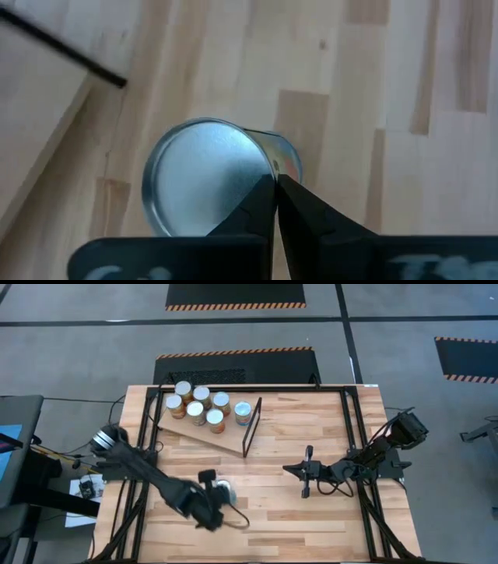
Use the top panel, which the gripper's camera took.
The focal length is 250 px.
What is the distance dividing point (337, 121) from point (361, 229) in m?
0.18

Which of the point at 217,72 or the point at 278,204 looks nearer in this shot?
the point at 278,204

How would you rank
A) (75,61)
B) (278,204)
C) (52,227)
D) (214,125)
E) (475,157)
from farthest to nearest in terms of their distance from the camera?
(52,227), (75,61), (475,157), (214,125), (278,204)

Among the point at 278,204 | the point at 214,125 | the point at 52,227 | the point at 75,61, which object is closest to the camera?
the point at 278,204

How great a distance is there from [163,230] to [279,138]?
0.466 feet

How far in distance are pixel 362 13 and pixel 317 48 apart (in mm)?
55

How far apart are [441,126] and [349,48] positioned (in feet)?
0.35

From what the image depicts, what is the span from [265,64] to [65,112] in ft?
0.62

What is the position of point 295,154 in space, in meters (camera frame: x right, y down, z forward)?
(0.040, 0.012, 0.230)

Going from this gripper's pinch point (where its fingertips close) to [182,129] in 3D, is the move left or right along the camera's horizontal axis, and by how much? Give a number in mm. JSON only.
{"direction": "left", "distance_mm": 42}

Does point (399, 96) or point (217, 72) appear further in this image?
point (217, 72)

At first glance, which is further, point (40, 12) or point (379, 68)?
point (40, 12)

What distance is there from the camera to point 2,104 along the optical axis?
0.23m

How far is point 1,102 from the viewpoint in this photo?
0.23m

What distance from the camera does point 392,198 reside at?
0.696ft

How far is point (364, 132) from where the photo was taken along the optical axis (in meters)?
0.22

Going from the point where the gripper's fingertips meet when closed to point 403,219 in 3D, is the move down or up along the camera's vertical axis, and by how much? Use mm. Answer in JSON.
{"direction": "down", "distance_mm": 46}

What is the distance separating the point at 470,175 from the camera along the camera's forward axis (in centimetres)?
20.5

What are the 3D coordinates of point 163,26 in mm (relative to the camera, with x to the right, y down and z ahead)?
(-96, -126, 274)

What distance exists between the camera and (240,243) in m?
0.04

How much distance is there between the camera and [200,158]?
0.12 m

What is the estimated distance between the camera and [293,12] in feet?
0.83

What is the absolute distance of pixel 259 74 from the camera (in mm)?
248

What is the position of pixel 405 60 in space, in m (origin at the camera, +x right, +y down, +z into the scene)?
(0.141, -0.075, 0.227)

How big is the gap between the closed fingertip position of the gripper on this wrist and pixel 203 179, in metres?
0.03

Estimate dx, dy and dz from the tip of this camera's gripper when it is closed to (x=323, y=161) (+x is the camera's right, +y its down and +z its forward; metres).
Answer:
(0.054, -0.002, 0.116)

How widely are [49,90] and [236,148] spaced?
220 mm
